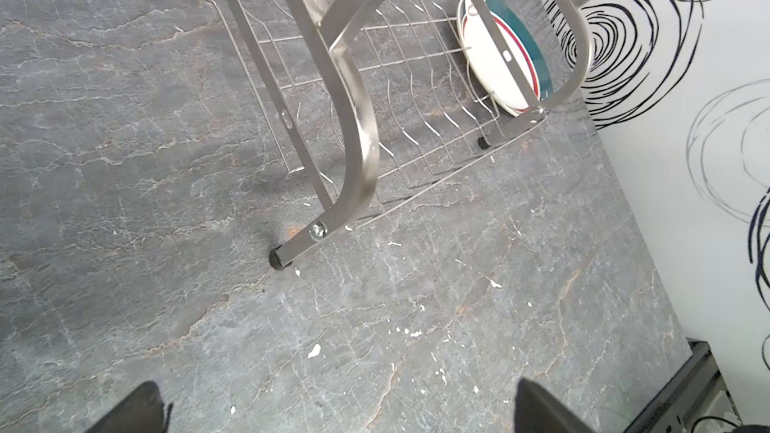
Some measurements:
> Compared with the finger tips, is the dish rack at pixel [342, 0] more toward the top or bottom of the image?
The dish rack at pixel [342, 0] is nearer the top of the image than the finger tips.
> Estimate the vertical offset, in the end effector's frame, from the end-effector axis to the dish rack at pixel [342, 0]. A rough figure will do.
The TCP, moving up or down in the gripper frame to center on the dish rack at pixel [342, 0], needs to go 8 cm up.
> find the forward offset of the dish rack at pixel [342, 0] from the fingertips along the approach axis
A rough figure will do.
The remaining forward travel before the fingers are even with the dish rack at pixel [342, 0] is 10 cm.
